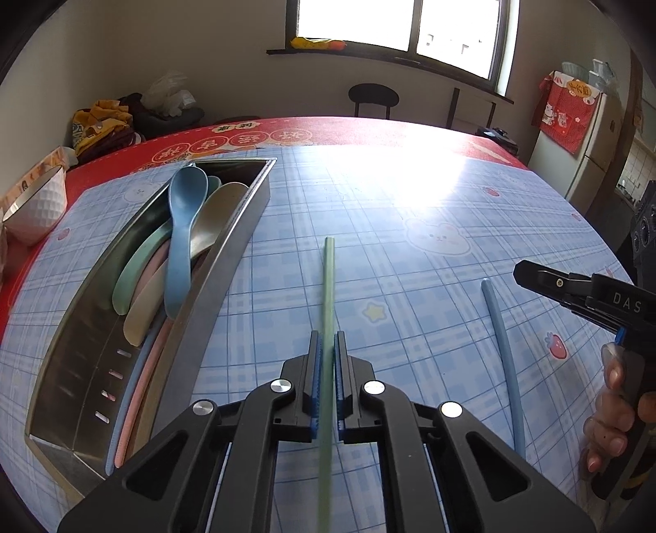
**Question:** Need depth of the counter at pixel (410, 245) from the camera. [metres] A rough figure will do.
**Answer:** 0.20 metres, roughly.

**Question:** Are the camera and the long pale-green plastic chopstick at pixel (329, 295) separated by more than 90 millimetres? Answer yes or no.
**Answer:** yes

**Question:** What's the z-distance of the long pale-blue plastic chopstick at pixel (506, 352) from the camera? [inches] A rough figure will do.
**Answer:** Estimated at 5 inches.

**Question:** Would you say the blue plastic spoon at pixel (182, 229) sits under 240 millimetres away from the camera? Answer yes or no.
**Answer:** yes

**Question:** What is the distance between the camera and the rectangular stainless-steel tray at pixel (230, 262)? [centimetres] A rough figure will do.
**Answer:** Roughly 16 centimetres from the viewpoint.

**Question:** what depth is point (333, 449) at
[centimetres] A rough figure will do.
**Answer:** It's about 10 centimetres away.

